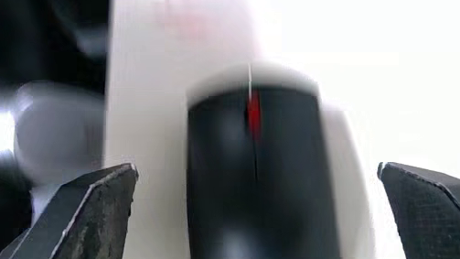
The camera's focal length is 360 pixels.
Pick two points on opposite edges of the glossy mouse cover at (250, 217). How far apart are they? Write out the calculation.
True size ≈ 5.8 cm
Edges: (187, 222), (335, 211)
Apparent size = sqrt((335 - 187)^2 + (222 - 211)^2) = 148 px
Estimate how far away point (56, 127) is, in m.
0.31
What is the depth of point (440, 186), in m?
0.07
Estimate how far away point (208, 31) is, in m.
0.18
